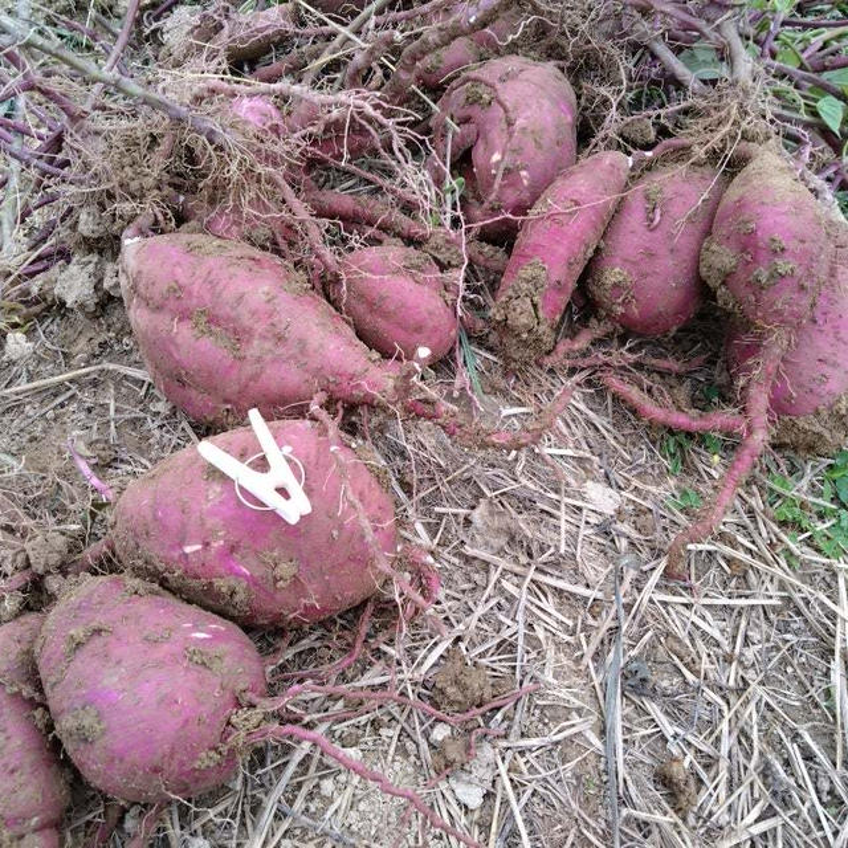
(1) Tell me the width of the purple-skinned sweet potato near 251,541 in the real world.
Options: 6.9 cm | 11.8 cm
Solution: 11.8 cm
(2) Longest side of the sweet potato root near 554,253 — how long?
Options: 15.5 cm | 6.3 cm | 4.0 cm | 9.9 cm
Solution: 15.5 cm
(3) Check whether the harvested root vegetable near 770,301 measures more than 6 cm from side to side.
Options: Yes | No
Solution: Yes
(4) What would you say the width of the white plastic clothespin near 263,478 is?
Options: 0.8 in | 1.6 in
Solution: 1.6 in
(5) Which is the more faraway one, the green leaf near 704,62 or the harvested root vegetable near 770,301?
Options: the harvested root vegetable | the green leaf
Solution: the green leaf
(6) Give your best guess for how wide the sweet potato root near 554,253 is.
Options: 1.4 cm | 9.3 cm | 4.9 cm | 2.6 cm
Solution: 4.9 cm
